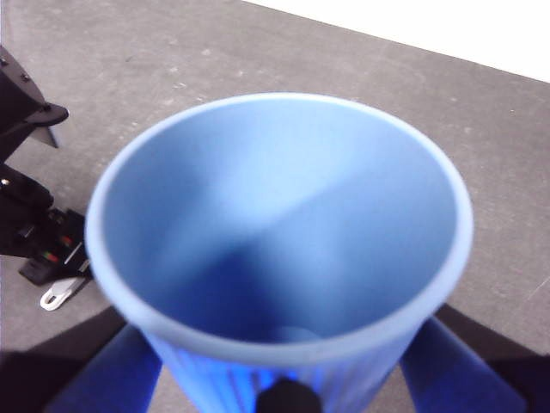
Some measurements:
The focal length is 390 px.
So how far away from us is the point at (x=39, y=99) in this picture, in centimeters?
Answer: 26.7 cm from the camera.
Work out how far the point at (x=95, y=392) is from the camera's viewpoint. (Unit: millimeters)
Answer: About 79 mm.
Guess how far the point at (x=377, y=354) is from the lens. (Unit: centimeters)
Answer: 6.2 cm from the camera.
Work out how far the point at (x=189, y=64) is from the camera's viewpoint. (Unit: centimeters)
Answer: Close to 61.3 cm.
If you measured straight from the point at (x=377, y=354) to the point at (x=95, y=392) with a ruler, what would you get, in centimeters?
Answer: Somewhere around 5.7 cm.
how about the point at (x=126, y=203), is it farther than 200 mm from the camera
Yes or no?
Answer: No.
